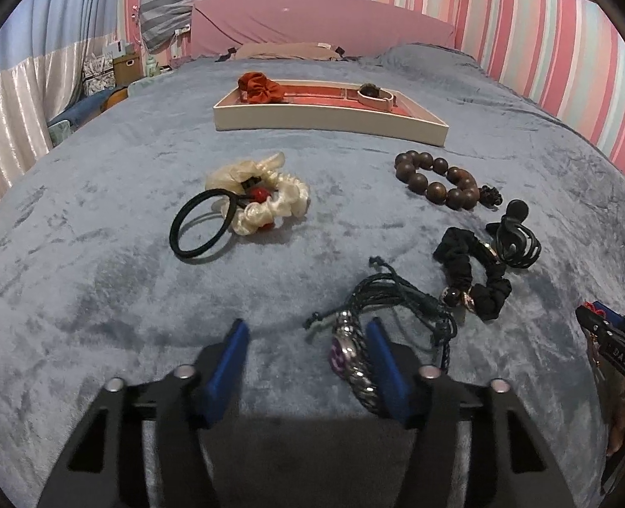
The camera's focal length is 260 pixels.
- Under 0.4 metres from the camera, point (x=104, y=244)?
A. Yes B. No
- A.
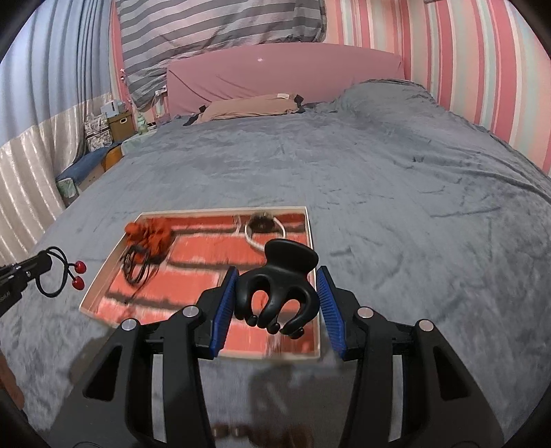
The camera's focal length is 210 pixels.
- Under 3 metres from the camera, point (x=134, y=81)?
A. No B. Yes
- B.
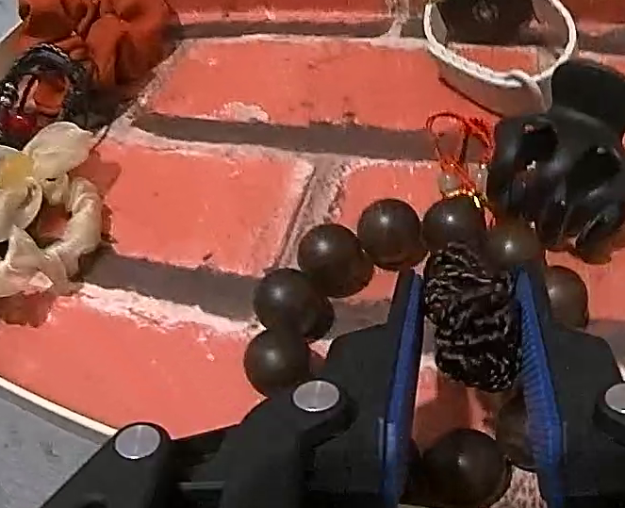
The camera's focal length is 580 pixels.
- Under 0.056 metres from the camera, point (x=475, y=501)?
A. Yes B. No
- B.
